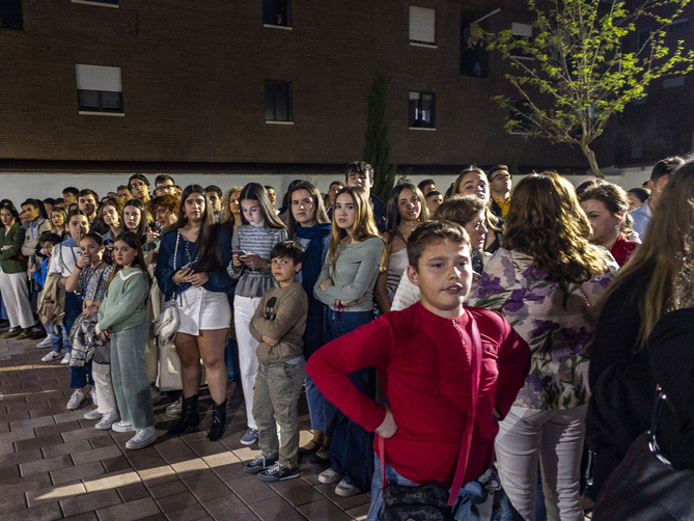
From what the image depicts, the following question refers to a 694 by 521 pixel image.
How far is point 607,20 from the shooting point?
45.1 feet

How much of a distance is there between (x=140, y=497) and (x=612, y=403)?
316 cm

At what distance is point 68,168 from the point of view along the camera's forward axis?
15561mm

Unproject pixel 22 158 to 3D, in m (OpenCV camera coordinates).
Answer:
(-9.40, -2.96, 14.81)

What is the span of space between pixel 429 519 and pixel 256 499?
211 centimetres

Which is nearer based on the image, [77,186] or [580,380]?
[580,380]

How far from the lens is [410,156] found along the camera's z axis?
73.6ft

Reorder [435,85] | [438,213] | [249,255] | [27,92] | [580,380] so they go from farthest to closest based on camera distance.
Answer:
[435,85] → [27,92] → [249,255] → [438,213] → [580,380]

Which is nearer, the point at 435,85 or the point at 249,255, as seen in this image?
the point at 249,255

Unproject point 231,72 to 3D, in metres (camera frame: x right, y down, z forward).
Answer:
(-3.90, -6.20, 18.11)

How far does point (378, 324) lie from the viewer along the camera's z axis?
2.03 meters

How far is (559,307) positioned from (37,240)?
7894mm

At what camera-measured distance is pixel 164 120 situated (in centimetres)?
1701

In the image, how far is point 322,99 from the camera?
19.9 metres

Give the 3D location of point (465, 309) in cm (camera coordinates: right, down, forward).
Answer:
(44, 20, 221)

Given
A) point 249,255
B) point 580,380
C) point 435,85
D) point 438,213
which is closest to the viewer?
point 580,380

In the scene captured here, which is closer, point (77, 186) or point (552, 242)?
point (552, 242)

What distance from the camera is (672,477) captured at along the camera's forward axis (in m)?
1.36

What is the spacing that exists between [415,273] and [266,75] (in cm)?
1808

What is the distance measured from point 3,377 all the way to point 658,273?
22.2 feet

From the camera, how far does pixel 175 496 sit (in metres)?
3.61

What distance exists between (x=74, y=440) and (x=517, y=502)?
12.0 feet

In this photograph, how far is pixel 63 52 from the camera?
15.4 meters
